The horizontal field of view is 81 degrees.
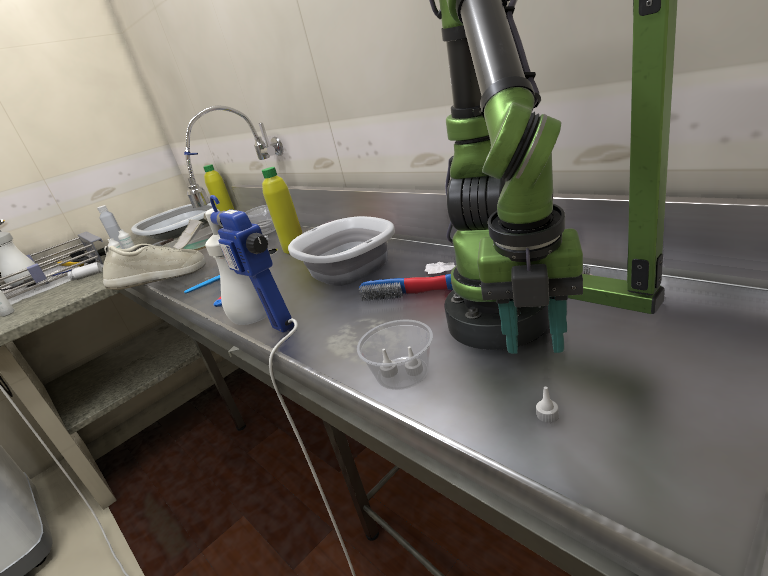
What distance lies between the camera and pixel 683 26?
62.7cm

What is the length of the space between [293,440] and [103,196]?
1.321 metres

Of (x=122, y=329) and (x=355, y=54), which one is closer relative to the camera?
(x=355, y=54)

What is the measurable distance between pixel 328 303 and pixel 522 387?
485 millimetres

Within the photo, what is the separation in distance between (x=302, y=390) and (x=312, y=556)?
2.797 feet

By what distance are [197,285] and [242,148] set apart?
0.640 metres

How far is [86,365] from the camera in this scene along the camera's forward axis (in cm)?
196.7

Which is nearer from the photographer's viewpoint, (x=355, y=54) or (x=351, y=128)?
(x=355, y=54)

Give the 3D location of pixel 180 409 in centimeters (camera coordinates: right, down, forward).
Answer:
(-96.9, 57.9, 213.1)

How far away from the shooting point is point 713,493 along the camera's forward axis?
429mm

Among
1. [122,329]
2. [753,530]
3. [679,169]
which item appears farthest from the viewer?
[122,329]

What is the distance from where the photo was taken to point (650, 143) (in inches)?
19.62

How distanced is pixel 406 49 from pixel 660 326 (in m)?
0.733

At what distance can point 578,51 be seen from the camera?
732 mm

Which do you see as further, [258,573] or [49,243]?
[49,243]

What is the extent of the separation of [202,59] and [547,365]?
60.24 inches

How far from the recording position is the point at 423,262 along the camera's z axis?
105.2 cm

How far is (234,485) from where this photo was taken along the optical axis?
1.635m

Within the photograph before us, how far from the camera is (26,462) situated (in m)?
1.902

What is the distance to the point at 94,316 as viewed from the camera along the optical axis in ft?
6.512

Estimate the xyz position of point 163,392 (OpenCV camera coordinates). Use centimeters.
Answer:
(-111.2, 52.7, 225.8)

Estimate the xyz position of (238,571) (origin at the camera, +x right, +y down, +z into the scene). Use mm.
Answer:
(-434, 845, 1333)

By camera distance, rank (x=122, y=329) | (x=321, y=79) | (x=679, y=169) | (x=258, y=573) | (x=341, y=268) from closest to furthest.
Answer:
(x=679, y=169) → (x=341, y=268) → (x=321, y=79) → (x=258, y=573) → (x=122, y=329)
